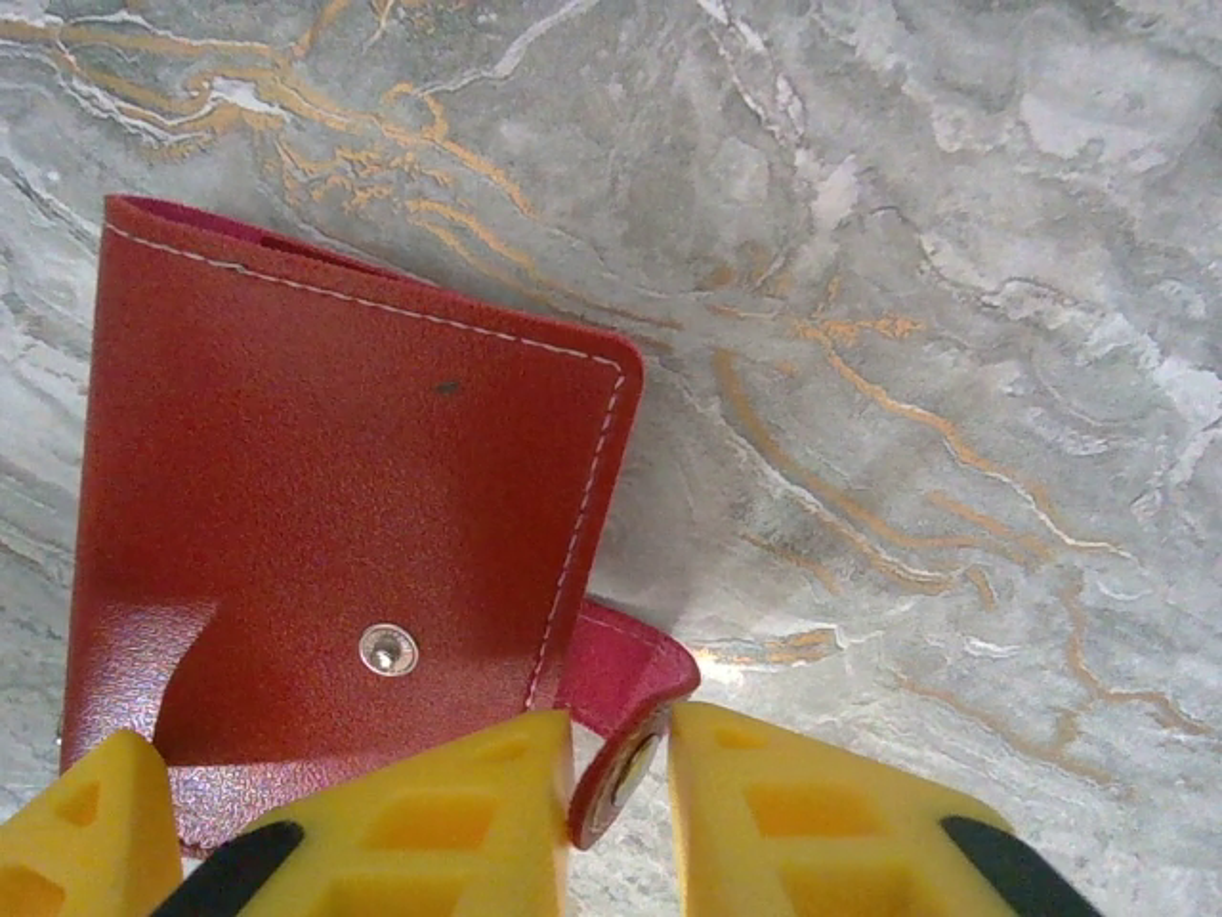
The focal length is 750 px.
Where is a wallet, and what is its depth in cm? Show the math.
Position in the image: (350, 472)
Edges: (78, 519), (592, 559)
Apparent size = sqrt((592 - 78)^2 + (559 - 519)^2) = 516 px
Actual size ≈ 7.4 cm
Depth = focal length * actual size / apparent size = 750 * 7.4 / 516 = 10.8 cm
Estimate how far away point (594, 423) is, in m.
0.101
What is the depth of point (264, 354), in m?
0.096
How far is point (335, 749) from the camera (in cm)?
11.5
